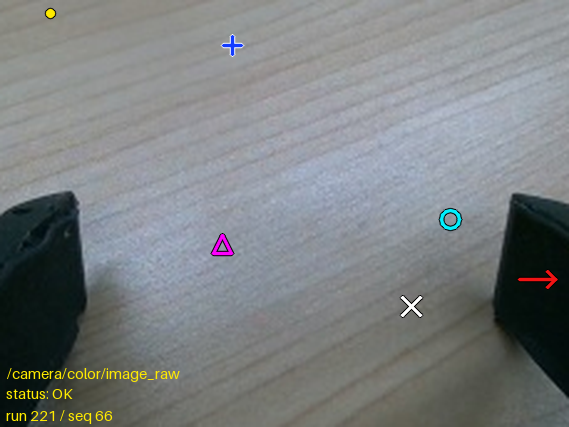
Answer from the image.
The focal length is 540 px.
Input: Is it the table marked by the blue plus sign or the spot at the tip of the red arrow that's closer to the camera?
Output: spot at the tip of the red arrow
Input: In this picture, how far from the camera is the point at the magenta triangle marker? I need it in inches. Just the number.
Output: 4.2
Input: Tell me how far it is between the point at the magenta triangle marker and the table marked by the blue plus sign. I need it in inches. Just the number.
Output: 2.1
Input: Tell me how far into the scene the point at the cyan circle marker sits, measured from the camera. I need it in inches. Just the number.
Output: 4.5
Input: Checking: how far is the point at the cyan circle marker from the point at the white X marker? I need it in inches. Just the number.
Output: 0.8
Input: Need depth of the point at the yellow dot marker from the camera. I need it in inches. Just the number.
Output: 5.2
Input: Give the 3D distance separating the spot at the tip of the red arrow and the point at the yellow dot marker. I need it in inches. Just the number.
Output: 5.0
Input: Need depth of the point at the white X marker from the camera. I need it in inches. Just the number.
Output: 4.1
